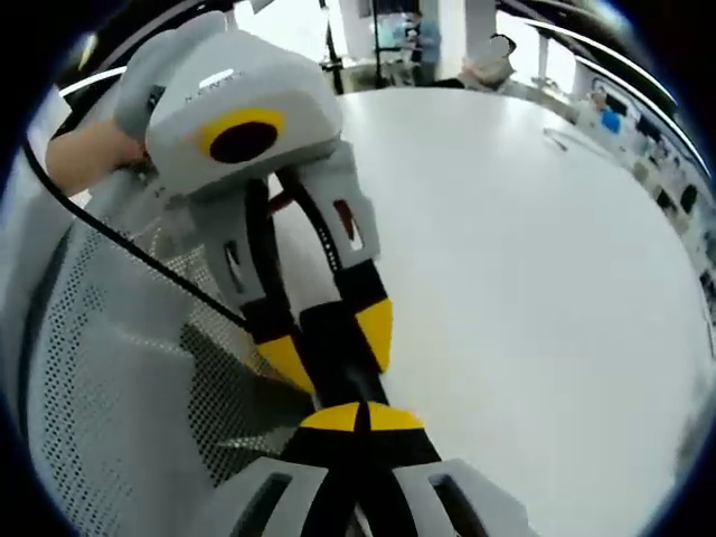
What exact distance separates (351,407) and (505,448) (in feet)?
0.354

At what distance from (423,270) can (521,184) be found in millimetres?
209

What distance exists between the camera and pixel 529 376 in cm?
12.5

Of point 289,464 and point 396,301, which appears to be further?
point 396,301

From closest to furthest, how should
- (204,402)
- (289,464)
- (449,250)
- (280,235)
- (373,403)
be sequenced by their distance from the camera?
(289,464) < (373,403) < (204,402) < (449,250) < (280,235)

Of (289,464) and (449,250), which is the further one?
(449,250)

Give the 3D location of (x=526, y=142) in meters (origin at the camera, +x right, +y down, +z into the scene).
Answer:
(0.323, -0.277, 0.308)

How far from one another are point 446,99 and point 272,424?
0.741 m

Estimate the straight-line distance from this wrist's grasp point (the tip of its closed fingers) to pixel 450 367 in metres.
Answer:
0.048

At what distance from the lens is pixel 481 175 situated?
24.3 cm

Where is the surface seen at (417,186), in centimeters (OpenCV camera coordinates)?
(6.4, -10.8, 23.5)

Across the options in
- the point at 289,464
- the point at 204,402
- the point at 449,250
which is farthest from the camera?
the point at 449,250

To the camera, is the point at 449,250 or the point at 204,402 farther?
the point at 449,250

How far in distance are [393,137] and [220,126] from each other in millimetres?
338

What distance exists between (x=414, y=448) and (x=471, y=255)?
162 millimetres

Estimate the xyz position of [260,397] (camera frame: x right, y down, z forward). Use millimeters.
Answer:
(-70, 79, 143)

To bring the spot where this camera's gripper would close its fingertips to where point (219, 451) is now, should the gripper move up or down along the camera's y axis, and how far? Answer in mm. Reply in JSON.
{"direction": "down", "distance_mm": 56}

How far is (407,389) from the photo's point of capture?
0.440 ft

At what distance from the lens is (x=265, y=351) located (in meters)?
0.115

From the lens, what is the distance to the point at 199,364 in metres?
0.143

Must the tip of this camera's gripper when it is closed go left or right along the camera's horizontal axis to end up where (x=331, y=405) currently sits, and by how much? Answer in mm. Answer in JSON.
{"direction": "left", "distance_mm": 27}

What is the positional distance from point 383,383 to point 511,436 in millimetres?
97

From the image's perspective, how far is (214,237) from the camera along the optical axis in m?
0.100

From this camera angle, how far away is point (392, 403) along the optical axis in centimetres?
13.0

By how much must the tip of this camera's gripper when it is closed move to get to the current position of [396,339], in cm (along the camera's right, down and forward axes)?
(1.3, -2.0, 2.4)

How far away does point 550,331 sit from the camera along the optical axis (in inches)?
5.43

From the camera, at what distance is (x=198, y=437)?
10.7 cm
